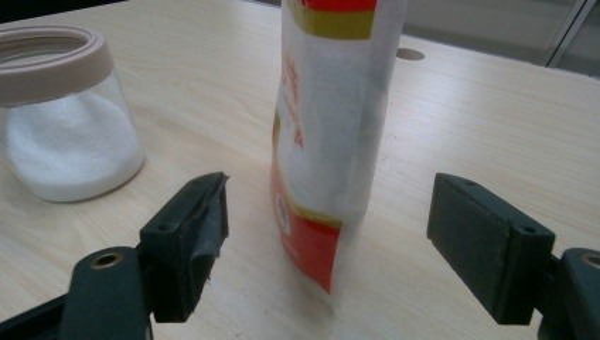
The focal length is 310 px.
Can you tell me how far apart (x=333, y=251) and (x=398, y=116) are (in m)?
0.21

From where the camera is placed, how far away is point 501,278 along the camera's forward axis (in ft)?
0.23

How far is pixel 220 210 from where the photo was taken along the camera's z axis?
0.291 feet

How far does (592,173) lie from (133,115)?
0.40 metres

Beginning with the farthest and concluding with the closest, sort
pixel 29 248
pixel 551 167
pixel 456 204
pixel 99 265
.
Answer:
1. pixel 551 167
2. pixel 29 248
3. pixel 456 204
4. pixel 99 265

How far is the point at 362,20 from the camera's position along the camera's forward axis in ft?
0.23

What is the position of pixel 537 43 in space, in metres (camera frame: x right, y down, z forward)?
(0.696, -0.371, 0.895)

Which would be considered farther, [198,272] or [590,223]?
[590,223]

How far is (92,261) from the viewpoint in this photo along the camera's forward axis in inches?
2.37

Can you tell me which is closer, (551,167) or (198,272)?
(198,272)

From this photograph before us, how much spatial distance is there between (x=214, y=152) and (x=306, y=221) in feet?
0.49

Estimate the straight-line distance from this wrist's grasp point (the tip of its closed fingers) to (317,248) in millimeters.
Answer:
35

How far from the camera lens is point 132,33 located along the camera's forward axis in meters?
0.46

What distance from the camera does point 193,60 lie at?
39.3 centimetres

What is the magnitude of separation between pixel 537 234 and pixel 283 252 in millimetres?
135

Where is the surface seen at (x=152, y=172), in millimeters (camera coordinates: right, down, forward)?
(-112, 2, 233)

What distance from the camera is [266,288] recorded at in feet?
0.54

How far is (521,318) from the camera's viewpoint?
0.07 m

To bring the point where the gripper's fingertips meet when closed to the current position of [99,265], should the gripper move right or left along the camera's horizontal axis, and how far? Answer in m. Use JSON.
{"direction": "left", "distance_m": 0.048}

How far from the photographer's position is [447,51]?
431 millimetres

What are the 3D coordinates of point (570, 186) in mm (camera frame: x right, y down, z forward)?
(207, 13, 232)

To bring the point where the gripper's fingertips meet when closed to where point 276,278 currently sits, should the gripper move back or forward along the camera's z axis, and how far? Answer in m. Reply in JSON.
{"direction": "forward", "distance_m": 0.057}

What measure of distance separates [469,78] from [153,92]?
1.190 feet

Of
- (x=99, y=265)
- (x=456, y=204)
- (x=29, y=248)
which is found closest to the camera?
(x=99, y=265)

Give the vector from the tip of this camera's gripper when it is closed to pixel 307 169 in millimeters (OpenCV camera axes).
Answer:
(-6, -7, 0)

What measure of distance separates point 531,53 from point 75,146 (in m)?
1.15

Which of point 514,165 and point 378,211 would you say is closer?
point 378,211
